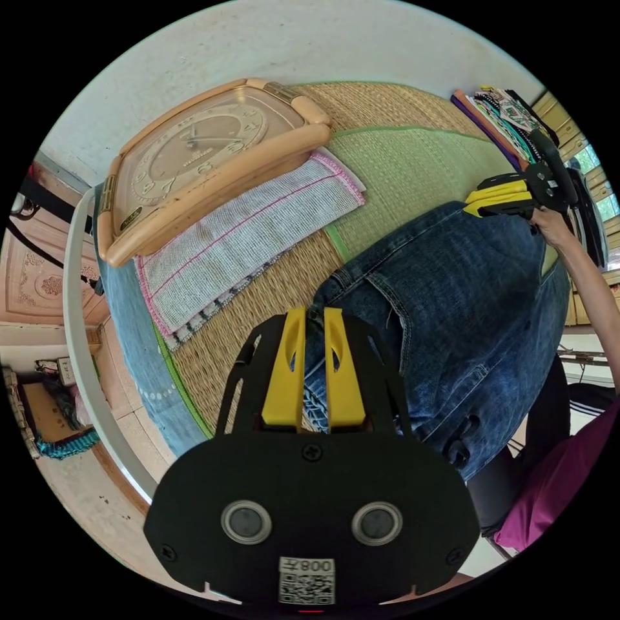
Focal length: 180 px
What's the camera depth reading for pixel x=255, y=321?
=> 24.3 cm
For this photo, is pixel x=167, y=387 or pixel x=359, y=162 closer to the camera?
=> pixel x=167, y=387
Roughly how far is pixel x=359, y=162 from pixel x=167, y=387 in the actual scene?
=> 52.2 cm
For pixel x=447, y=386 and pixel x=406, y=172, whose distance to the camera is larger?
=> pixel x=406, y=172
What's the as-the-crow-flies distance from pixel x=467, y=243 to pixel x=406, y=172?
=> 18.7 cm
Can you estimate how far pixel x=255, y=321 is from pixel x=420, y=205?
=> 35.5 cm
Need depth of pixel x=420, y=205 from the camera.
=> 26.8 cm
